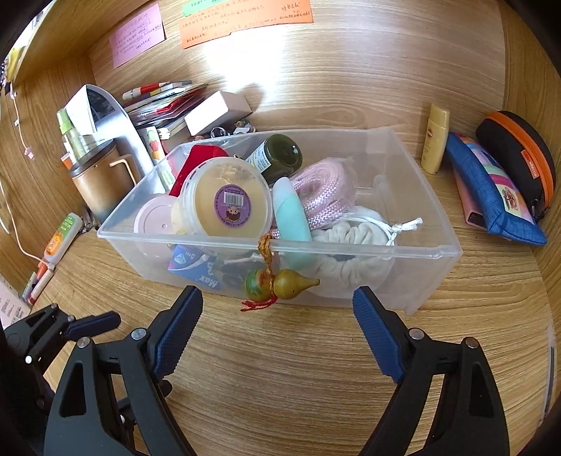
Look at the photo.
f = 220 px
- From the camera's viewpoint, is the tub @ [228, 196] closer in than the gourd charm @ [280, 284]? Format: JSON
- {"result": false}
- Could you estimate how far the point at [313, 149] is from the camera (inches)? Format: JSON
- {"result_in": 8.7}
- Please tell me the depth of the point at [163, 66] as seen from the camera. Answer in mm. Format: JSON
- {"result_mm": 259}
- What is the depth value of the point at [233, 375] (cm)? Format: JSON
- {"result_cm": 12.6}
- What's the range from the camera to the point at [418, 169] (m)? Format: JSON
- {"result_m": 0.131}
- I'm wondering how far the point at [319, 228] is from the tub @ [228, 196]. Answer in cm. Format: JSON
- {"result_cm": 6.4}
